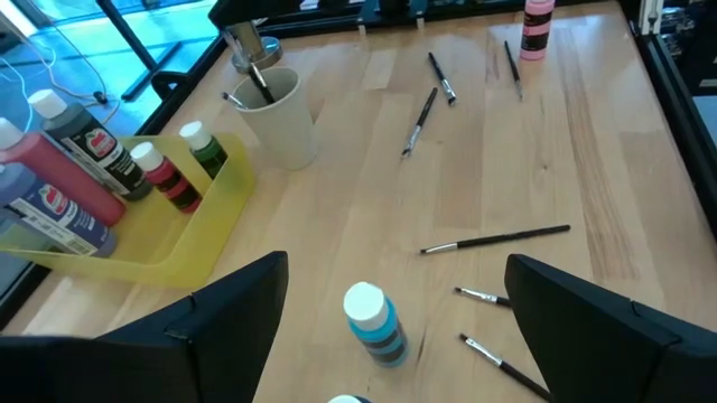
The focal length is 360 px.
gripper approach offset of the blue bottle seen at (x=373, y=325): 97 mm
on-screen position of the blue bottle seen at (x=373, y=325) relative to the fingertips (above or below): below
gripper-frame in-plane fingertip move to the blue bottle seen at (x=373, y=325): 3 mm to the left, 97 mm down
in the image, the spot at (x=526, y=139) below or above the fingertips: above
